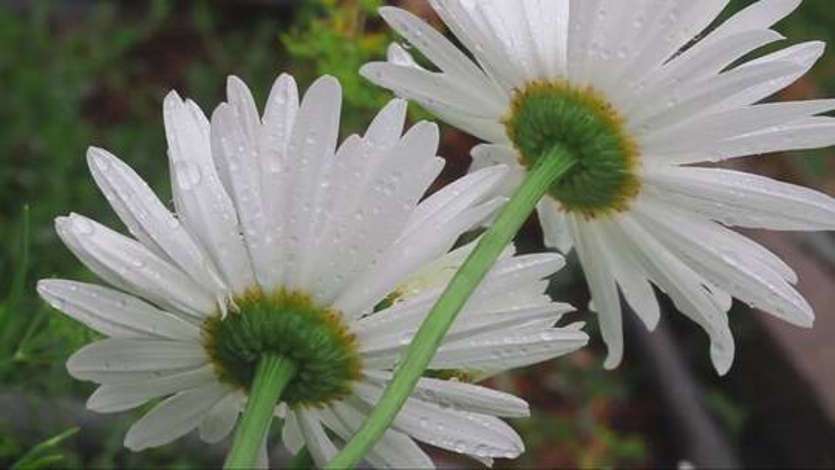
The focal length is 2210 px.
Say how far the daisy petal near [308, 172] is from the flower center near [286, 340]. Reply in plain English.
The segment joining the daisy petal near [308, 172] and the flower center near [286, 340] has a length of 2.2 cm.
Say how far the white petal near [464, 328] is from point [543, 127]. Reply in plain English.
The segment joining the white petal near [464, 328] and point [543, 127] has a length of 3.7 cm.
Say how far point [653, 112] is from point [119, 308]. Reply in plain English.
The segment joining point [653, 112] and point [119, 308] has a length of 7.2 cm.
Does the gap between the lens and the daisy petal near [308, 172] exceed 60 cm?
no
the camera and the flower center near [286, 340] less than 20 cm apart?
no
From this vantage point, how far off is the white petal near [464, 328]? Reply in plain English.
Relative to the camera, the white petal near [464, 328] sits at a depth of 26.5 cm.
